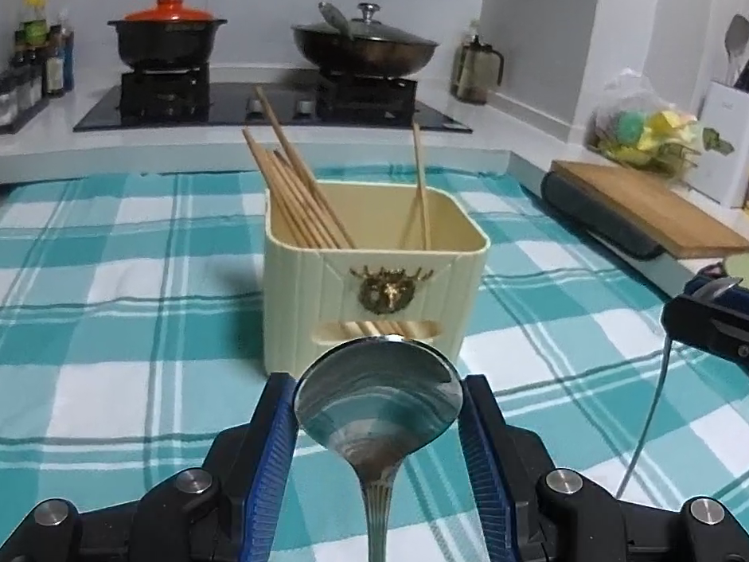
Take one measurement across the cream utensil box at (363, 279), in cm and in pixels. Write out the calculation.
Real size ≈ 15.3 cm
Edge pixels: (263, 277), (479, 283)
Size in the image = sqrt((479 - 263)^2 + (283 - 277)^2) = 216 px
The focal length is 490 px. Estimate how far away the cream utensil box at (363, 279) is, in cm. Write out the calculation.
Depth = focal length * real size / size in the image = 490 * 15.3 / 216 = 34.7 cm
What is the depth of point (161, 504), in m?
0.07
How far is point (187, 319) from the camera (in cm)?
42.3
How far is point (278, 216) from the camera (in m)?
0.38
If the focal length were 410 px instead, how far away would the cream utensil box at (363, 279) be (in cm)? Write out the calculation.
Depth = focal length * real size / size in the image = 410 * 15.3 / 216 = 29.0 cm
